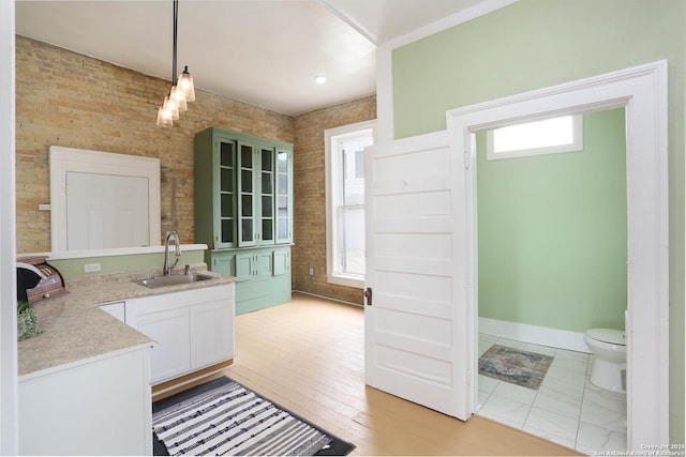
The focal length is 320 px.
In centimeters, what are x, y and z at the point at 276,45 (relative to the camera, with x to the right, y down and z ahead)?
(-74, -204, 359)

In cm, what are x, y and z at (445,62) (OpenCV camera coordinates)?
(75, -122, 238)

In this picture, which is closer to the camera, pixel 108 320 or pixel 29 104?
pixel 108 320

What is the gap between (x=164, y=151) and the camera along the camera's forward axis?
4410mm

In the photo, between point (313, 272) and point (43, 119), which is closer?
point (43, 119)

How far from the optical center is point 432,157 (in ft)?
7.68

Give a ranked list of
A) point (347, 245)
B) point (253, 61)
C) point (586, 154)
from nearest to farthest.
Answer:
point (586, 154) < point (253, 61) < point (347, 245)

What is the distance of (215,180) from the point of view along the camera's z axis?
4523 mm

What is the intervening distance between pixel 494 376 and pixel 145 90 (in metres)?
5.22

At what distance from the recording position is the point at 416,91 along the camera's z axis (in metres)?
2.53

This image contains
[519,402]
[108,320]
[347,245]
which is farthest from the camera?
[347,245]

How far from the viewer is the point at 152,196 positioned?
167 inches

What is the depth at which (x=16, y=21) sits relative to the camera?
3.14 m

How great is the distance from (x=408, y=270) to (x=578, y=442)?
148 cm

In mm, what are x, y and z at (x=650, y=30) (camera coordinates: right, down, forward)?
(1613, -1042, 1695)

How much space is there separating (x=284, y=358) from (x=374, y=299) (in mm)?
1292

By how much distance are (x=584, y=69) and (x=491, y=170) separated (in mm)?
2108

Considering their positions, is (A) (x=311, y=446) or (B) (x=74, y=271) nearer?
(A) (x=311, y=446)

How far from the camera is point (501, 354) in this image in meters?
3.38

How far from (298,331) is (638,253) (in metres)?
3.43

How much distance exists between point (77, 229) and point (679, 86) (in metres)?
5.17

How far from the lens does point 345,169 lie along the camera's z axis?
565 centimetres

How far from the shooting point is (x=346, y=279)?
5.44 metres
